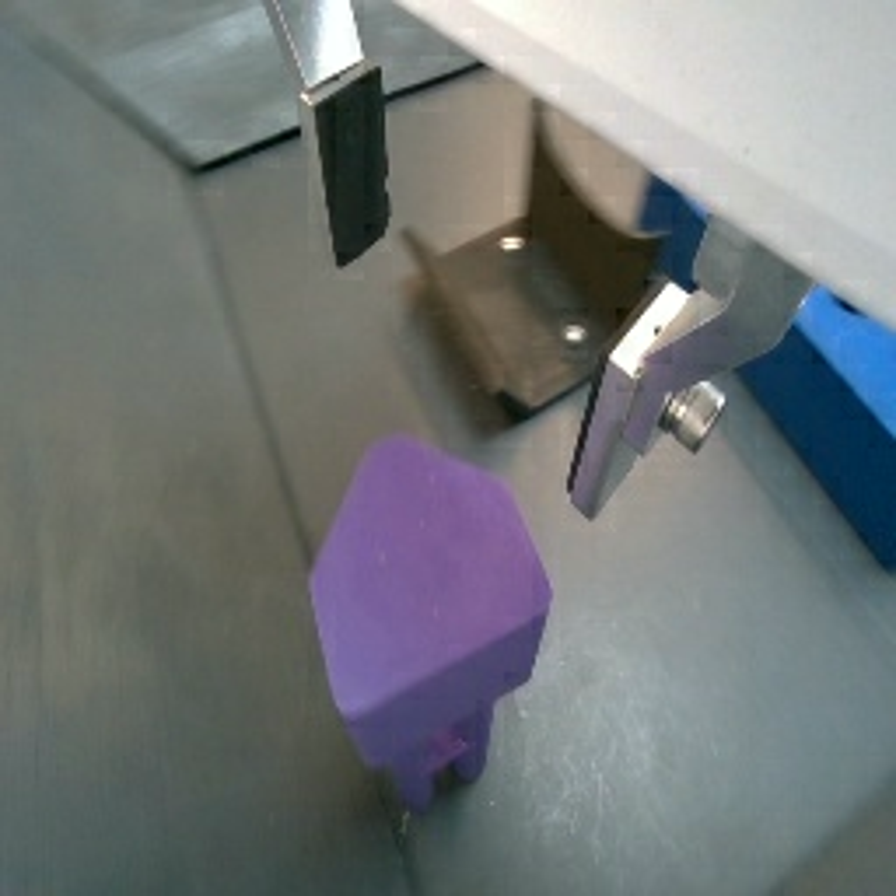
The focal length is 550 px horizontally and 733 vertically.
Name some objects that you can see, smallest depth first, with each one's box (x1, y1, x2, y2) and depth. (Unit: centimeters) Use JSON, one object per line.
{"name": "purple plastic object", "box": [312, 438, 550, 808], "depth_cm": 12.7}
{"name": "blue plastic box", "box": [640, 178, 896, 567], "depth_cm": 28.4}
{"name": "dark metal bracket", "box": [406, 105, 662, 416], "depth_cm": 36.9}

